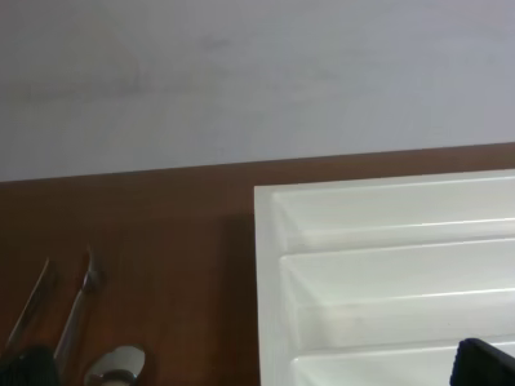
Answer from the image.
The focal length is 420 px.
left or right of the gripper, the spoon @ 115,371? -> Left, I think.
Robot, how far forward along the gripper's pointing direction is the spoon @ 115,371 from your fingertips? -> Approx. 6.0 in.
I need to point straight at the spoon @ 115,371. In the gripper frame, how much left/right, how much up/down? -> Shift 4.1 in left and 6.5 in down.
